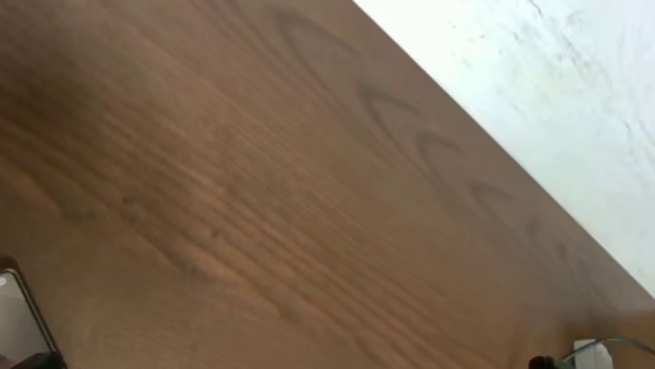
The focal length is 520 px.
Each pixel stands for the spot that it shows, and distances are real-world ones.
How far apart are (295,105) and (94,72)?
0.171m

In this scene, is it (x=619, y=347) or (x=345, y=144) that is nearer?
(x=345, y=144)

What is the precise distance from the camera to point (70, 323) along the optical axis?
0.870 ft

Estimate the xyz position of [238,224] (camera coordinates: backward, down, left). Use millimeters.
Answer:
(-362, 28, 64)

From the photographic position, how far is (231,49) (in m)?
0.408

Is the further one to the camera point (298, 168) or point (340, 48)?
point (340, 48)

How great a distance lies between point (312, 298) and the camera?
390mm

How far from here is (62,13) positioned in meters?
0.315

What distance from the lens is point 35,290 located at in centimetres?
25.8

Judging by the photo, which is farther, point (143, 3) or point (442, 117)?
point (442, 117)

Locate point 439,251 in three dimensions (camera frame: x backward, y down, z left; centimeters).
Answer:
(-53.2, 6.9, -11.4)

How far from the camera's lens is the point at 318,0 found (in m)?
0.512

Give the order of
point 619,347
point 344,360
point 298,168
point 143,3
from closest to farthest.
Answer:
point 143,3, point 344,360, point 298,168, point 619,347

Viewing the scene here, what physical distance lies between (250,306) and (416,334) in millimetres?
186

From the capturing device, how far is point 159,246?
31.4cm

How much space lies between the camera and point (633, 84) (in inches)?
23.32

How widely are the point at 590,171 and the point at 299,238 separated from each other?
515 mm

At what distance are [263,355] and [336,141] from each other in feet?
0.666

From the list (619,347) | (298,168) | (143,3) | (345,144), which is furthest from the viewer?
(619,347)

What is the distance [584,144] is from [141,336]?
2.018ft

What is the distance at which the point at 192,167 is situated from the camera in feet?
1.145

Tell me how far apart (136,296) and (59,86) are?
132 mm

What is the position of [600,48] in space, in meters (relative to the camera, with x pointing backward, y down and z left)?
(-0.560, -0.145, -0.291)
